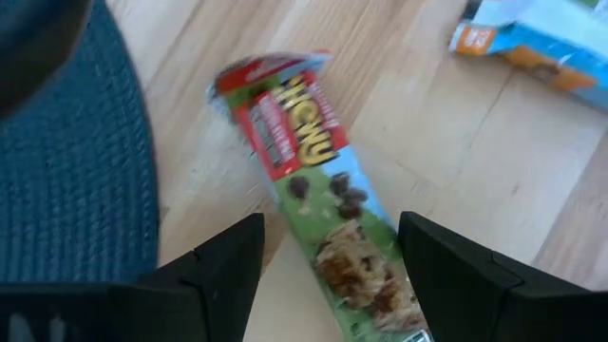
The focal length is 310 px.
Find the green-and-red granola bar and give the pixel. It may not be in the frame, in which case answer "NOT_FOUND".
(318, 185)
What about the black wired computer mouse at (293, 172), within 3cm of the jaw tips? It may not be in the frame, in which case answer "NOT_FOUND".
NOT_FOUND
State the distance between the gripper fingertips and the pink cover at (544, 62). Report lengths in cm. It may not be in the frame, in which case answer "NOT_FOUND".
NOT_FOUND
